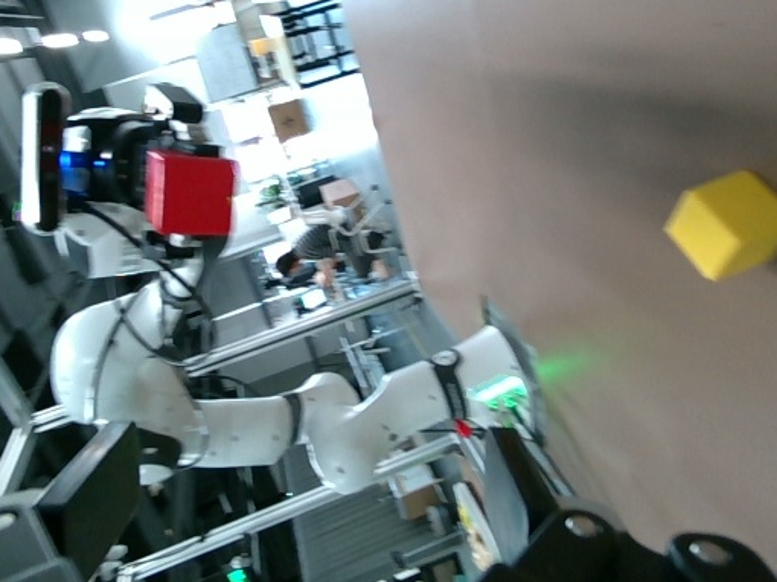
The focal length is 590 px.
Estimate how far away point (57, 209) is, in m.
0.433
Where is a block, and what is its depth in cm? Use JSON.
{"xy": [730, 223], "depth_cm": 38.5}
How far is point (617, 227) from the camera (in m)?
0.594
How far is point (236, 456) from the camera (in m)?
1.007
